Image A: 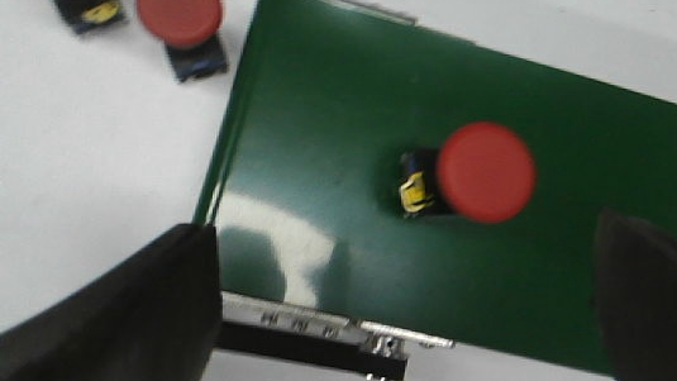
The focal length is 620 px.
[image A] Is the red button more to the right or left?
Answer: right
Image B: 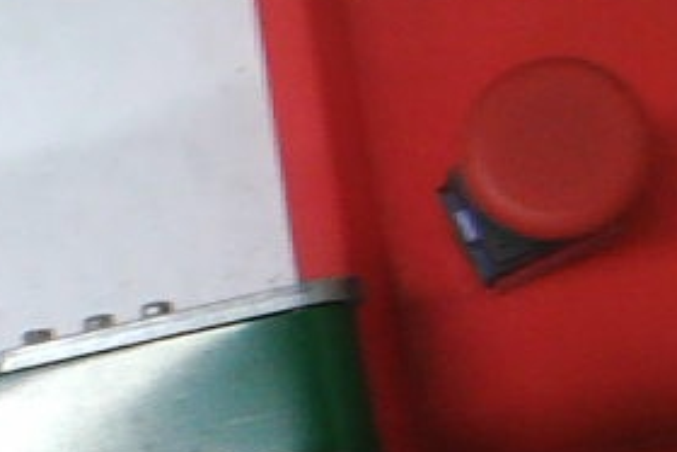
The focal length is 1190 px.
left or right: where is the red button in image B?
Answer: right
